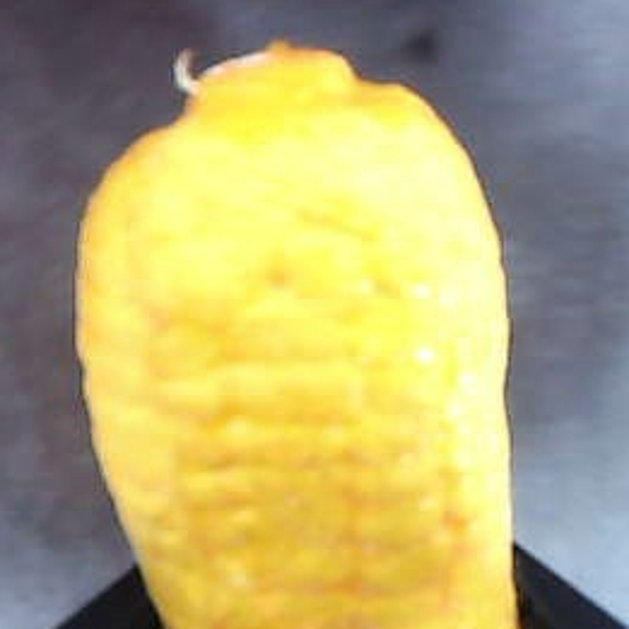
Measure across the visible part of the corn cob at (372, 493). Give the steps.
Real size ≈ 3.7 cm
Endpoints: (118, 514), (510, 482)
Size in pixels = √((510 − 118)² + (514 − 482)²) = 393 px
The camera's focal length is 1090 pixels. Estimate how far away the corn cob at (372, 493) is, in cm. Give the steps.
Distance = focal length × real size ÷ size in pixels = 1090 × 3.7 ÷ 393 = 10.3 cm
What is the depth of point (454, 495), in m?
0.099
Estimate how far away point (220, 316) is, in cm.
9.4
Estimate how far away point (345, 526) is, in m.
0.097
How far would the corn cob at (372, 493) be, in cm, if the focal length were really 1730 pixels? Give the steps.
Distance = focal length × real size ÷ size in pixels = 1730 × 3.7 ÷ 393 = 16.3 cm
